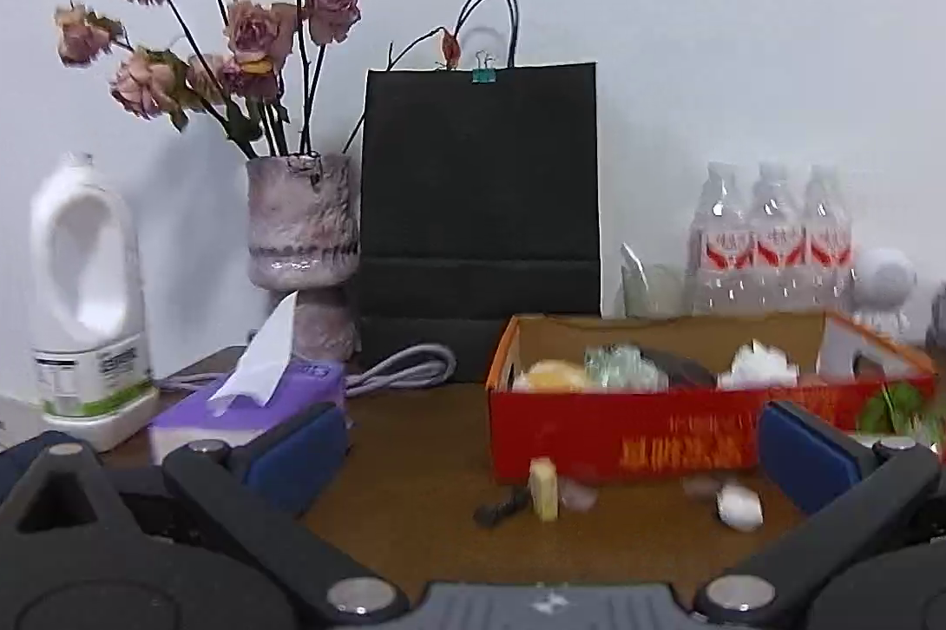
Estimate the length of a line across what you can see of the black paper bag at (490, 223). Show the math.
True size ~ 24.7 cm
Edge pixels: (360, 226), (598, 221)
Size in pixels = sqrt((598 - 360)**2 + (226 - 221)**2) = 238 px
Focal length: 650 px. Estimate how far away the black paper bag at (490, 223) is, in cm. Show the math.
Depth = focal length * true size / size in pixels = 650 * 24.7 / 238 = 67.5 cm
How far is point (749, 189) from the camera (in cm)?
73.4
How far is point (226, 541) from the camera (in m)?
0.07
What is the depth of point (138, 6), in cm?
76.2
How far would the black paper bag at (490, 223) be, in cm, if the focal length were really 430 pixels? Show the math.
Depth = focal length * true size / size in pixels = 430 * 24.7 / 238 = 44.6 cm
